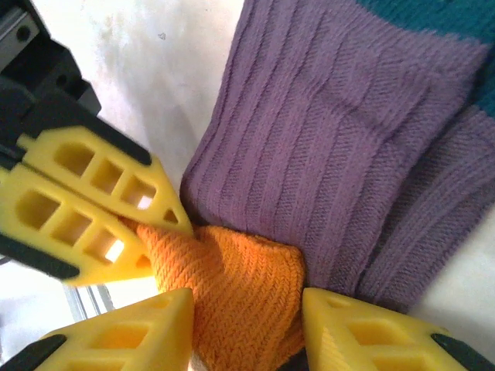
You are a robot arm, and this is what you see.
how far away is the sock at (x=339, y=89) from the camera in this shot
Roughly 9.2 cm
What lateral offset separates the sock at (x=339, y=89) from the gripper's fingertips?
Right: 2.7 cm
Sideways distance, fingertips to the purple fabric at (x=447, y=193)?
Right: 4.9 cm
